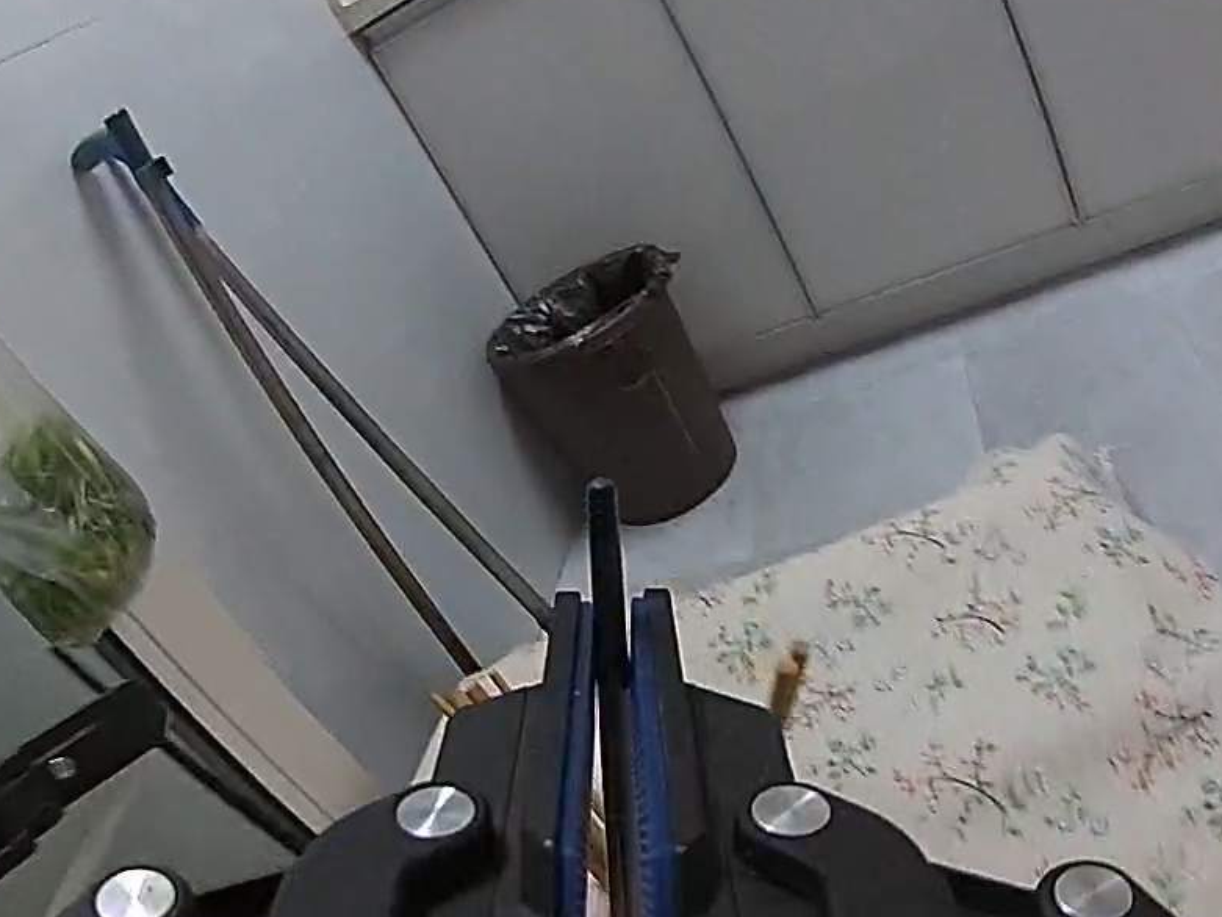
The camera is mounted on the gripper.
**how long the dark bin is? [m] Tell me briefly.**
At full length, the dark bin measures close to 0.362 meters.

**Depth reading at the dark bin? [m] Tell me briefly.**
In camera coordinates, the dark bin has a depth of 1.172 meters.

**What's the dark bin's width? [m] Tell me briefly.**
The dark bin has a width of 0.225 meters.

